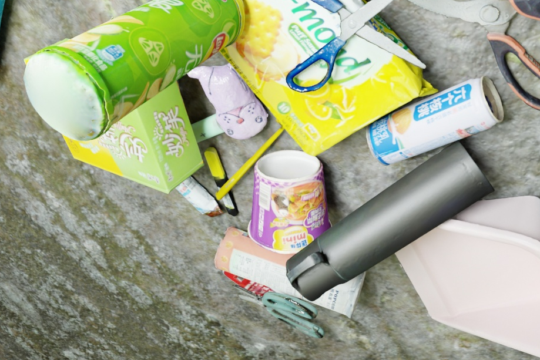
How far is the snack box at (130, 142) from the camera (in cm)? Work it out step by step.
Edges: (70, 152), (182, 96)
True size parallel to the image plane ≈ 15.9 cm
Apparent size = √((182 - 70)² + (152 - 96)²) = 125 px
Focal length ≈ 540 px
Distance from the camera = focal length · true size / apparent size = 540 · 15.9 / 125 = 68.7 cm
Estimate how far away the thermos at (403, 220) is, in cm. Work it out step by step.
Edges: (295, 289), (476, 164)
True size parallel to the image plane ≈ 24.5 cm
Apparent size = √((476 - 295)² + (289 - 164)²) = 220 px
Distance from the camera = focal length · true size / apparent size = 540 · 24.5 / 220 = 60.1 cm
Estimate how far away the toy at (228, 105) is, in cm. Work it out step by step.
Edges: (204, 66), (249, 138)
True size parallel to the image plane ≈ 10.3 cm
Apparent size = √((249 - 204)² + (138 - 66)²) = 85 px
Distance from the camera = focal length · true size / apparent size = 540 · 10.3 / 85 = 65.4 cm
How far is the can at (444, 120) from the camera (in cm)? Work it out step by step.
Edges: (369, 148), (499, 95)
True size parallel to the image plane ≈ 14.9 cm
Apparent size = √((499 - 369)² + (148 - 95)²) = 140 px
Distance from the camera = focal length · true size / apparent size = 540 · 14.9 / 140 = 57.5 cm
